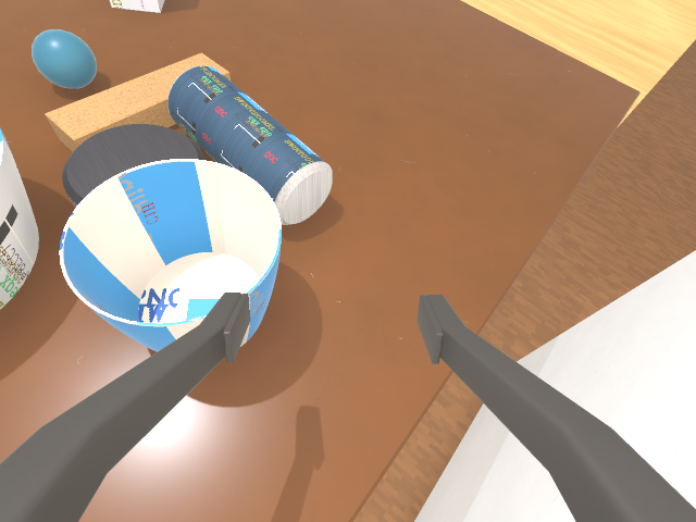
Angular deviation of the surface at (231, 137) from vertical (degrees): 47
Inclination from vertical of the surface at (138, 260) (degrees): 10
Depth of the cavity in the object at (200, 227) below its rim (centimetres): 7
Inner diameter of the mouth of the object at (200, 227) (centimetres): 9
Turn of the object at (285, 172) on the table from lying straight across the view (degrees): 45
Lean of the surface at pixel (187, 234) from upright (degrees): 10
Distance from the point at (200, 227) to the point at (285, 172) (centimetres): 6
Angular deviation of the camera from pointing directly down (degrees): 34
